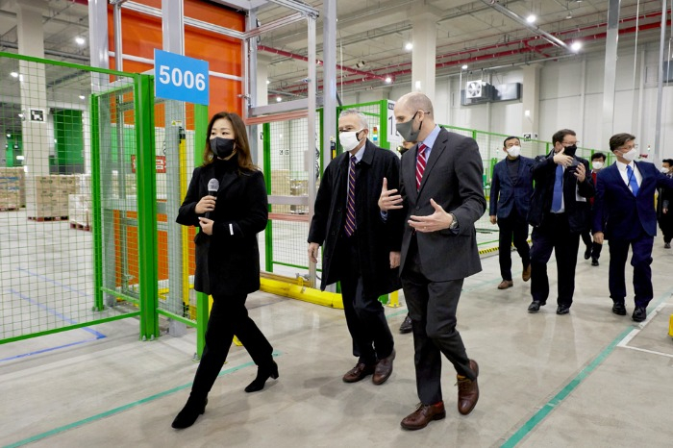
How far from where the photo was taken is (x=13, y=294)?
18.8 feet

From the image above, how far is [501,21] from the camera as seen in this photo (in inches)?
639

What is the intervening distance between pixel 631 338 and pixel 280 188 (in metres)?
9.82

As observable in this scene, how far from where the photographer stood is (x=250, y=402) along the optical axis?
2.91m

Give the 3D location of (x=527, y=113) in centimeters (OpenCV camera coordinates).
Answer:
(814, -469, 1997)

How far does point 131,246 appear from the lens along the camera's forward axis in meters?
4.84

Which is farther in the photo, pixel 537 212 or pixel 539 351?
pixel 537 212

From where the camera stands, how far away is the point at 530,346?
13.0 ft

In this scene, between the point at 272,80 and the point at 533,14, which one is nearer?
the point at 533,14

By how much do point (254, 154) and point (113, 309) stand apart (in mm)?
2641

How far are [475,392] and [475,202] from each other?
118cm

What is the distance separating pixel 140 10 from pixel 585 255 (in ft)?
25.5

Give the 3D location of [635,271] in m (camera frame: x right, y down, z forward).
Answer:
(2.96, 0.47, 4.64)

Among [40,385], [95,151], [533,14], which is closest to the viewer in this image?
[40,385]

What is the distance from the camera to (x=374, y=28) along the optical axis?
16.8m

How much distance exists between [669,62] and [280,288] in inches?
568

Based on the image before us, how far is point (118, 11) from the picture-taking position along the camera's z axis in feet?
16.1

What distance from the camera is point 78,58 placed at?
1878cm

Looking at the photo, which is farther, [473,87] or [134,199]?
[473,87]

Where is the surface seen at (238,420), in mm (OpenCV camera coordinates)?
(-559, 1126, 2682)

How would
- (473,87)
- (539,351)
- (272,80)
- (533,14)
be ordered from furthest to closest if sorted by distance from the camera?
(272,80)
(473,87)
(533,14)
(539,351)

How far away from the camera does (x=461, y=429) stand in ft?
8.48

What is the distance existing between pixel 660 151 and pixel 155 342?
19183 millimetres
